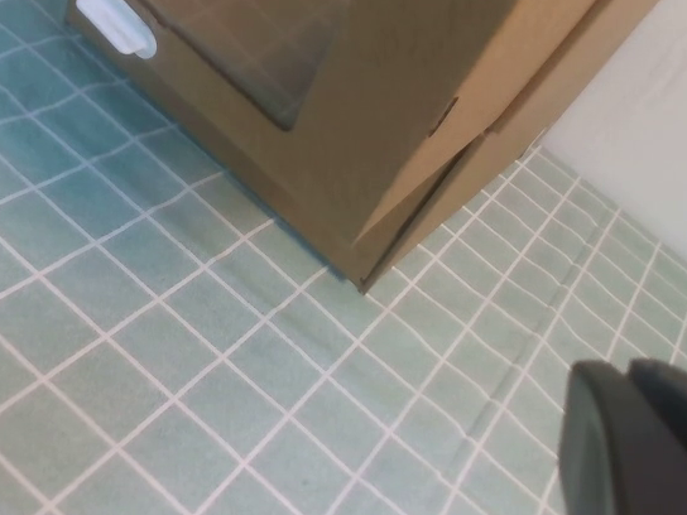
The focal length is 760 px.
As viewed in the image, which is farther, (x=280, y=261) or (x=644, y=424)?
(x=280, y=261)

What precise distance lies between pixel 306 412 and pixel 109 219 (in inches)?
6.20

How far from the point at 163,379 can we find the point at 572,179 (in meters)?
0.47

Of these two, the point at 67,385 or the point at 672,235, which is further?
the point at 672,235

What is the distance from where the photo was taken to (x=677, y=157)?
0.66m

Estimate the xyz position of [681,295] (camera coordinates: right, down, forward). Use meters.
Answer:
(0.291, 0.033, 0.669)

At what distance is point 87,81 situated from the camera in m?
0.50

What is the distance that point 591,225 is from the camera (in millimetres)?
681

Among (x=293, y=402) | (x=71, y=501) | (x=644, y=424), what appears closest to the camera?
(x=644, y=424)

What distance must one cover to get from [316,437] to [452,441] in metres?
0.09

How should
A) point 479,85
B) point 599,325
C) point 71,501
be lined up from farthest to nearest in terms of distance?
point 599,325 → point 71,501 → point 479,85

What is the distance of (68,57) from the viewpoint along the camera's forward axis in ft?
1.68

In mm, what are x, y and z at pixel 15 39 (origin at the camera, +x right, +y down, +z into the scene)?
(-213, -142, 500)

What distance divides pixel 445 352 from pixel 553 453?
0.293 ft

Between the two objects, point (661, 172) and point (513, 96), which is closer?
point (513, 96)

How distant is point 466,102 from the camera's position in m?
0.27

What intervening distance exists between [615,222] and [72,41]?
48.2 centimetres

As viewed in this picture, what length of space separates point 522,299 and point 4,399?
1.188 feet

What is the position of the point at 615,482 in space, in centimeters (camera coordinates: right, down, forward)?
(2.5, 2.1, 7.2)

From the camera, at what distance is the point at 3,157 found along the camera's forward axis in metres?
0.43

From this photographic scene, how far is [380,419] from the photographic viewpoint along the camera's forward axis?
42.9 centimetres

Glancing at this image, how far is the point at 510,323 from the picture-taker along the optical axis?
0.54 metres

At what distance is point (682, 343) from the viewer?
62.0cm
